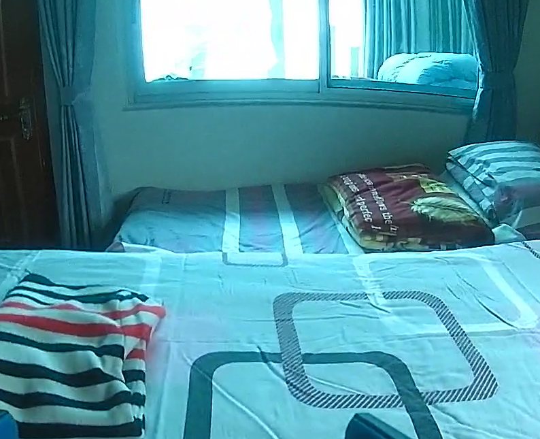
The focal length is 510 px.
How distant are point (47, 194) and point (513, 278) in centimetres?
203.9

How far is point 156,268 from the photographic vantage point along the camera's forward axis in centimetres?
78.8

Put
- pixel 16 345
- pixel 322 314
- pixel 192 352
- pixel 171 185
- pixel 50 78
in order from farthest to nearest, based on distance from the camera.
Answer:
pixel 171 185
pixel 50 78
pixel 322 314
pixel 192 352
pixel 16 345

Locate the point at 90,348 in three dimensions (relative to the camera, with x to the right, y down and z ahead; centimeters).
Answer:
(-18.7, 13.3, 49.2)

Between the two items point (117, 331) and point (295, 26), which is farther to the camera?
point (295, 26)

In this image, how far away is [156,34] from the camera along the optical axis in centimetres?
219.4

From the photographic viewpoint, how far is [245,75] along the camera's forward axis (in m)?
2.27

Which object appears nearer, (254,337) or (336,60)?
(254,337)

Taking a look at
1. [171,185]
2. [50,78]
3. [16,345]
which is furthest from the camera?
[171,185]

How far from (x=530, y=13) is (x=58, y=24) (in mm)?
2098

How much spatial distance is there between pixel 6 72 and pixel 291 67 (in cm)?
131.0

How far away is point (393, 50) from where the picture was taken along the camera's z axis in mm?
3290

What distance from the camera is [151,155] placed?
2193 mm

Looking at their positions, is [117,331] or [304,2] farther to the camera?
[304,2]

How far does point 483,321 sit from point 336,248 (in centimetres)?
97.3

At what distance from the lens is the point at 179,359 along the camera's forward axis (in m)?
0.56

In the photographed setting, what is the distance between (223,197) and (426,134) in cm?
98.8

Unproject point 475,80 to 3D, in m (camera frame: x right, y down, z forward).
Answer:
(1.094, -0.751, 2.450)

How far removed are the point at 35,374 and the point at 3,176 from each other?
2.03m

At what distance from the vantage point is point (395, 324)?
653 millimetres

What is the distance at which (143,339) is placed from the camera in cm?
53.6

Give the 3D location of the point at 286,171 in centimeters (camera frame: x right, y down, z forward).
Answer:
(7.7, -21.7, 226.3)

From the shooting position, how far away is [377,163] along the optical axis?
228.3 cm
